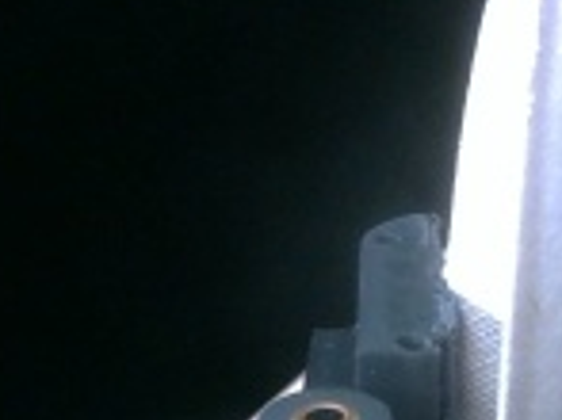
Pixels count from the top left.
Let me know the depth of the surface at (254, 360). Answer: It's about 1.309 metres away.
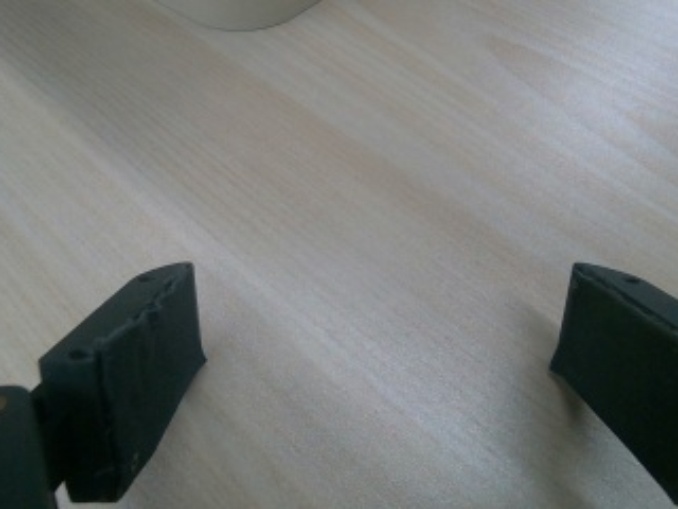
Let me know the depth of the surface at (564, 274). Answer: It's about 0.115 metres away.
